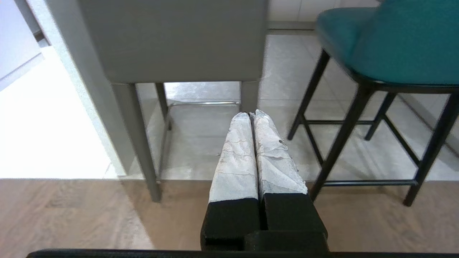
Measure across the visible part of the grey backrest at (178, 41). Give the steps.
Physical span ~ 36.1 cm
Endpoints: (93, 41), (264, 41)
Span in pixels = 264 - 93 = 171 px
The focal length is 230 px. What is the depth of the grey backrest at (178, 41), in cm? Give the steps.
Depth = focal length * physical span / span in pixels = 230 * 36.1 / 171 = 48.6 cm
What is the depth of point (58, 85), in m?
1.541
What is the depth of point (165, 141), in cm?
115.7
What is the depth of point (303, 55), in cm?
193.0
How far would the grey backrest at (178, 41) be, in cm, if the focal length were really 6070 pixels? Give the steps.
Depth = focal length * physical span / span in pixels = 6070 * 36.1 / 171 = 1281.4 cm
